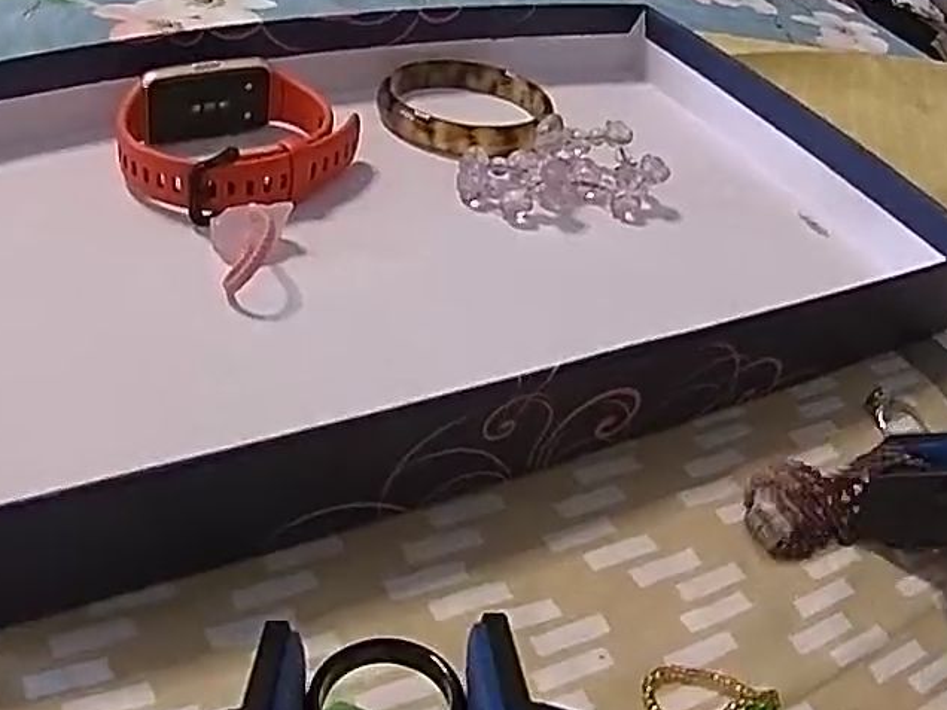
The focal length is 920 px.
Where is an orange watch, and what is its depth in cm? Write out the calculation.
Pixel: (234, 96)
Edges: (117, 157), (359, 120)
Apparent span = √((359 − 117)² + (157 − 120)²) = 245 px
Actual span ≈ 7.2 cm
Depth = focal length × actual span ÷ apparent span = 920 × 7.2 ÷ 245 = 27.0 cm
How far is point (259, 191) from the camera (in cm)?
24.8
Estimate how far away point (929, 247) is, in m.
0.254
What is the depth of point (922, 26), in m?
1.330
